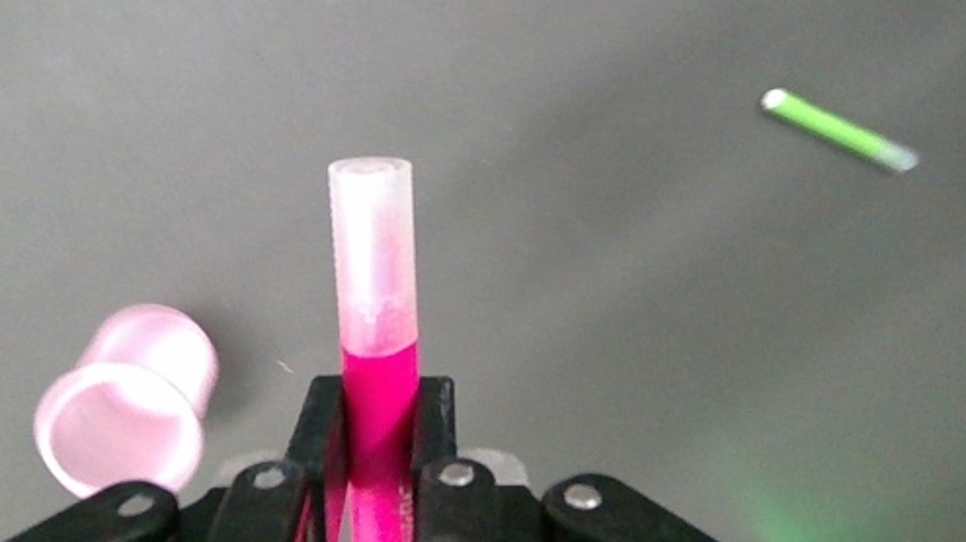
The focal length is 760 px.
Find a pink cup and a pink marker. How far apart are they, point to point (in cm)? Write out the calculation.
Pink cup: at (120, 418), depth ≈ 49.9 cm
Pink marker: at (371, 188), depth ≈ 14.5 cm
Gap in the image plane ≈ 25.4 cm
Depth gap = 49.9 - 14.5 = 35.4 cm
Straight-line distance = sqrt(gap in the image plane^2 + depth gap^2) = sqrt(25.4^2 + 35.4^2) = 43.6 cm
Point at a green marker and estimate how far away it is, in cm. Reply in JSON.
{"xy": [779, 102], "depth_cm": 54.0}
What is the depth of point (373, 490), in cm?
15.0
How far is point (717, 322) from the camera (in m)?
0.584
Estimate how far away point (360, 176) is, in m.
0.145
